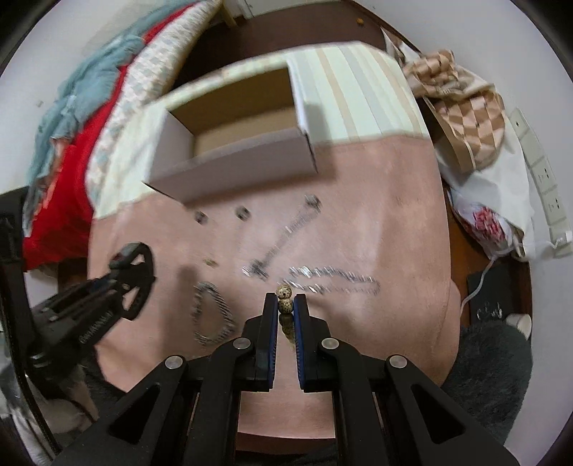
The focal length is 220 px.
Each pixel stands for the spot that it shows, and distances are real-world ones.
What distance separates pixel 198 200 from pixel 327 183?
159 millimetres

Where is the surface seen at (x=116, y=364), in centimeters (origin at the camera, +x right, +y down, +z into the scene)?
(-28.4, 20.3, 24.7)

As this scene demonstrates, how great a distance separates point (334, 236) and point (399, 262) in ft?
0.23

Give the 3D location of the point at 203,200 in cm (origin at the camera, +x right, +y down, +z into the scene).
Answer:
(-10.2, -5.4, 25.9)

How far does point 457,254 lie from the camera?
538 millimetres

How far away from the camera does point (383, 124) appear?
0.22 meters

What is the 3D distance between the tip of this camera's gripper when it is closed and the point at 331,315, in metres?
0.08

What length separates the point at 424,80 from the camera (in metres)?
0.40

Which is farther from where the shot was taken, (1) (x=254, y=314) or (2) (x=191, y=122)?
(2) (x=191, y=122)

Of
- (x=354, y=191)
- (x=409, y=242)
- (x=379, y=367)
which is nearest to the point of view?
(x=379, y=367)

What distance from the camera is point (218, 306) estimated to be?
0.23 m

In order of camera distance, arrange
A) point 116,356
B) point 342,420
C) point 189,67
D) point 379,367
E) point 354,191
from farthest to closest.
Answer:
1. point 189,67
2. point 116,356
3. point 354,191
4. point 379,367
5. point 342,420

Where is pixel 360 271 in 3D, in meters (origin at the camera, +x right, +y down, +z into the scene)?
(0.070, 0.026, 0.196)

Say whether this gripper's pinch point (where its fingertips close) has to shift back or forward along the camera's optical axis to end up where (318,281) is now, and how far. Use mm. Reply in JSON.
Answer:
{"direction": "forward", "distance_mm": 75}

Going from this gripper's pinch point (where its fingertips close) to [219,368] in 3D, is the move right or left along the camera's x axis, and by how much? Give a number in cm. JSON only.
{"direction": "left", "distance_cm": 2.2}

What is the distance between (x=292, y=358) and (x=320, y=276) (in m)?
0.09

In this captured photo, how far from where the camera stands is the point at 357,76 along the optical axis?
0.790ft

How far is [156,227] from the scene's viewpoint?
0.27 m

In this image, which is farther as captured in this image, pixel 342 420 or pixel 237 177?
pixel 237 177

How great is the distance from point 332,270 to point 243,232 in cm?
10.2

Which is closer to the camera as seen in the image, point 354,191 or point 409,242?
point 409,242

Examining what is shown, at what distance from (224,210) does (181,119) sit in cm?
16.4

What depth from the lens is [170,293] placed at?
245 millimetres

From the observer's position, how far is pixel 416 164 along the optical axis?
0.661ft

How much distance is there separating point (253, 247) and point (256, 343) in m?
0.15

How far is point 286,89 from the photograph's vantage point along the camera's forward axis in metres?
0.23

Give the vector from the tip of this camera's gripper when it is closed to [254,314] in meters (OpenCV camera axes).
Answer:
(-0.032, 0.035, 0.084)
